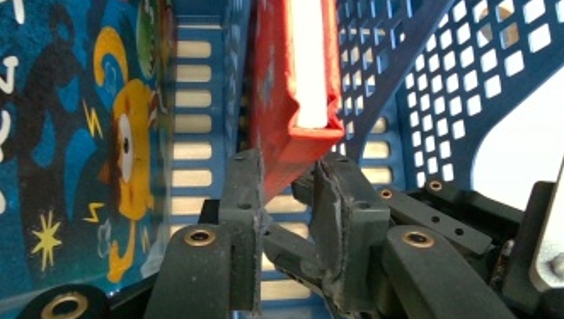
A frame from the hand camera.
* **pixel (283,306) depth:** 29.7 cm
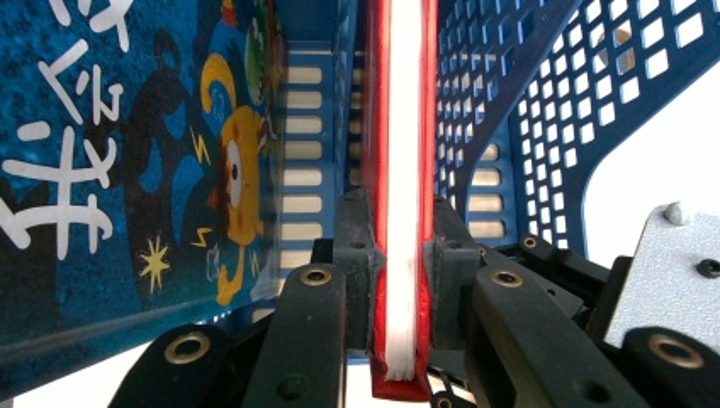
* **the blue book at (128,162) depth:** 10.4 cm
